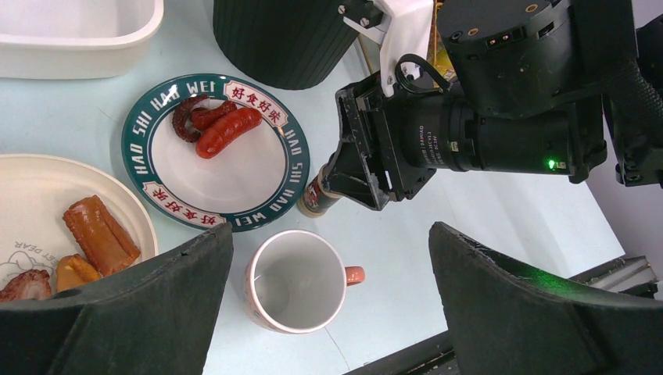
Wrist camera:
How far off is point (316, 94) from whoever took this picture?
Answer:
49.7 centimeters.
whether point (510, 308) is farther from the viewer than point (403, 31)
Answer:
No.
Let me check the distance from point (510, 308) to point (403, 31).
Answer:
18.9 centimeters.
Based on this photo, what's the distance between point (316, 94) and point (545, 191)?
Answer:
48.6 centimeters.
